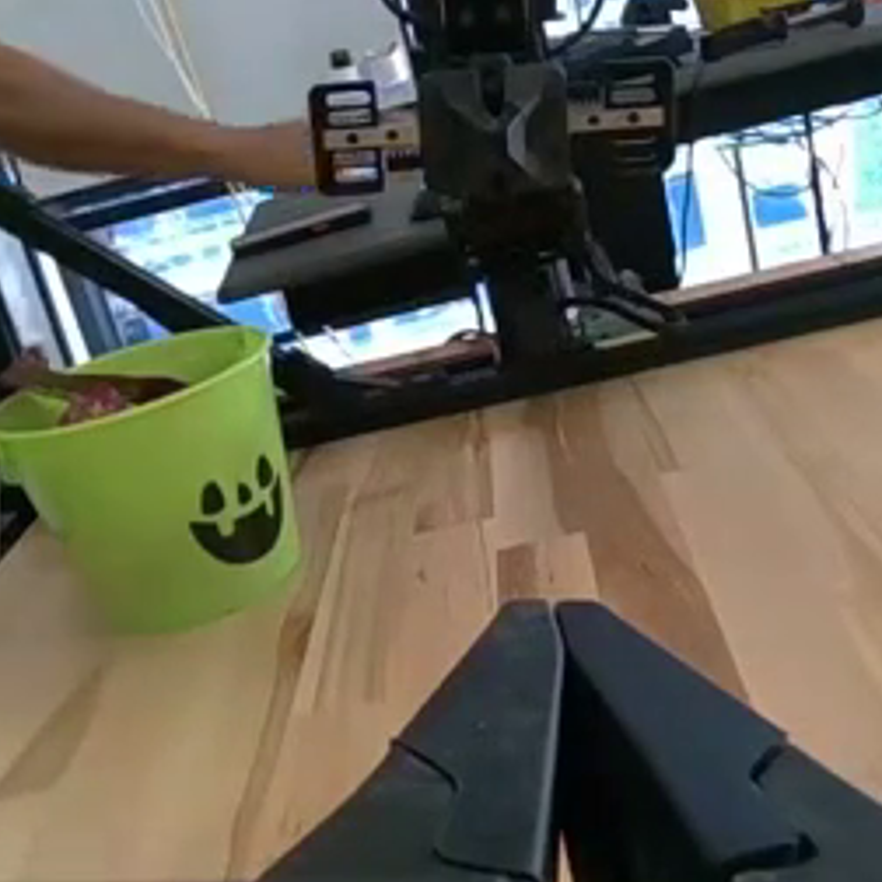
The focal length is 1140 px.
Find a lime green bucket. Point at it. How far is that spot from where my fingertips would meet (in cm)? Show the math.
Where the fingertips would meet: at (573, 649), depth ≈ 10.9 cm
Lime green bucket: at (155, 484), depth ≈ 52.2 cm
Ahead = object depth - fingertip depth = 52.2 - 10.9 = 41.3 cm
Right of the fingertips ≈ -15.2 cm
Down from the fingertips ≈ -0.5 cm
Total distance = √(ahead² + right² + down²) = √(41.3² + (-15.2)² + (-0.5)²) = 44.0 cm
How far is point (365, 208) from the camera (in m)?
1.23
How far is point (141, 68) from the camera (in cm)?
317.7
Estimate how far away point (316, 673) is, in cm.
48.7
